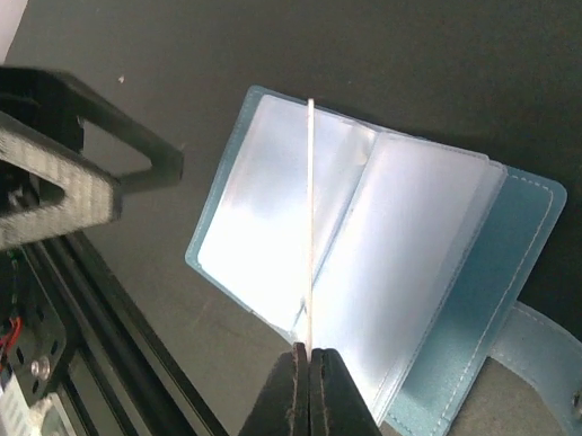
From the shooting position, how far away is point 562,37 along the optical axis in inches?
6.07

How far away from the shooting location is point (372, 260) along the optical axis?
0.164 meters

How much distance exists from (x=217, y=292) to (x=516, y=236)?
0.487 ft

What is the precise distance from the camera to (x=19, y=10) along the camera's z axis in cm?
48.2

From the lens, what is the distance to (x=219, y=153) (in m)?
0.251

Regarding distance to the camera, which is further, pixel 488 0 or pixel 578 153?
pixel 488 0

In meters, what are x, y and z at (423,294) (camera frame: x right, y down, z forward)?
(0.044, 0.025, 0.145)

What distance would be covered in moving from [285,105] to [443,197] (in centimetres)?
9.6

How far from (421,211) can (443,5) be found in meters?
0.094

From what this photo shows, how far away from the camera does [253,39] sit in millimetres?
250

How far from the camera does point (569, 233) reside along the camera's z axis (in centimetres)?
14.4

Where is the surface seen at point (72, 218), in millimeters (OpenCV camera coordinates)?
(-71, 0, 144)

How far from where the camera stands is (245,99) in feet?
0.807

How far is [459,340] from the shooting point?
0.155 metres

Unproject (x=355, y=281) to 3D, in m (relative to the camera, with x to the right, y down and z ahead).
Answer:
(0.025, 0.024, 0.167)

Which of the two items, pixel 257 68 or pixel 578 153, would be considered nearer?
pixel 578 153

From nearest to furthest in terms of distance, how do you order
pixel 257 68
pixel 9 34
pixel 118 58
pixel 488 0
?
pixel 488 0 → pixel 257 68 → pixel 118 58 → pixel 9 34

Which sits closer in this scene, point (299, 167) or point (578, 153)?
point (578, 153)

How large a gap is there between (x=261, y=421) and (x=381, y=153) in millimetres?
129

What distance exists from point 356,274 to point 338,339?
0.025 m

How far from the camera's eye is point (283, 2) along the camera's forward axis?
0.240 metres

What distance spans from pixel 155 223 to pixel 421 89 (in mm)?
177

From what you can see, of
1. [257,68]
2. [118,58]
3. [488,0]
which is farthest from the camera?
[118,58]
